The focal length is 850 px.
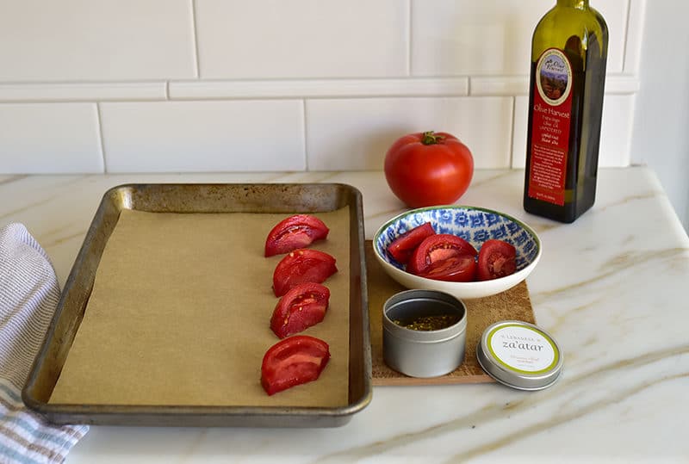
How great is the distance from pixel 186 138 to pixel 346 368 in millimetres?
565

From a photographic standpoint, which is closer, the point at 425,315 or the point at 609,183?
the point at 425,315

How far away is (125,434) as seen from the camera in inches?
28.6

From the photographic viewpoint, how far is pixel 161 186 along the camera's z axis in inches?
41.7

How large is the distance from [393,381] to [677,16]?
68cm

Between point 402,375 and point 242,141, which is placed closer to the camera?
point 402,375

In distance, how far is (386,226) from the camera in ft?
3.18

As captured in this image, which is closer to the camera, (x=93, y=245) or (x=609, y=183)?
(x=93, y=245)

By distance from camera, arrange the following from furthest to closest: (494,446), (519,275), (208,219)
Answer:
(208,219) → (519,275) → (494,446)

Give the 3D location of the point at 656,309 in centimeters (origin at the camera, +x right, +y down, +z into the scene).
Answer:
(32, 8, 88)

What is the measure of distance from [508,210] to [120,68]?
1.84ft

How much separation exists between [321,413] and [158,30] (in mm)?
678

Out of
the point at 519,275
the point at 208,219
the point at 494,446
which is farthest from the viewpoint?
the point at 208,219

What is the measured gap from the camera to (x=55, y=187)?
3.95ft

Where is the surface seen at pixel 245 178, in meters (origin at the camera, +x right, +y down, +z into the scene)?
(-0.14, -0.08, 1.21)

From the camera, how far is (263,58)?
3.83 ft

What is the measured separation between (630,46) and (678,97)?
0.10 metres

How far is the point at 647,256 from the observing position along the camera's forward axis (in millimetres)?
981

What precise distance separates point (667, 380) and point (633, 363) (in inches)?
1.5

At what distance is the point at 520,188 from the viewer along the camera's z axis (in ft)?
3.83

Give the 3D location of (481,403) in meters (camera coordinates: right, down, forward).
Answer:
(0.12, 0.15, 0.75)

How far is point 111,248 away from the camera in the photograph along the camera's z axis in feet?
3.18

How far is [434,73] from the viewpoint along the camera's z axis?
1.17 metres
